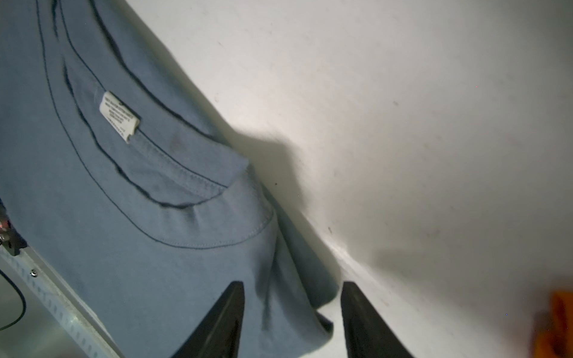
how far away is the spot at (x=394, y=225) from the camera in this shot
A: 98 millimetres
B: 191 millimetres
C: 370 millimetres
=> A
What's the camera's distance to the spot at (x=414, y=304)?
A: 222 millimetres
B: 104 millimetres
=> B
how far apart the spot at (x=216, y=31) and the spot at (x=394, y=225)
A: 126 millimetres
B: 34 millimetres
C: 242 millimetres
D: 66 millimetres
=> A
Give me the direct distance from the spot at (x=414, y=304) to the spot at (x=137, y=298).
A: 357 millimetres
B: 204 millimetres
=> B
How far is the spot at (x=338, y=314) from where the picture was taken?
A: 122 millimetres
B: 179 millimetres
=> A
the camera and the spot at (x=279, y=36) more than 57 millimetres apart?
A: No
B: Yes
=> B
Compute the norm of the vector from the spot at (x=279, y=36) to the spot at (x=338, y=314).
A: 318 millimetres
B: 145 millimetres
=> B
Estimate the camera's range to the spot at (x=216, y=31).
A: 28 millimetres
B: 53 millimetres
C: 15 millimetres
D: 102 millimetres
=> D
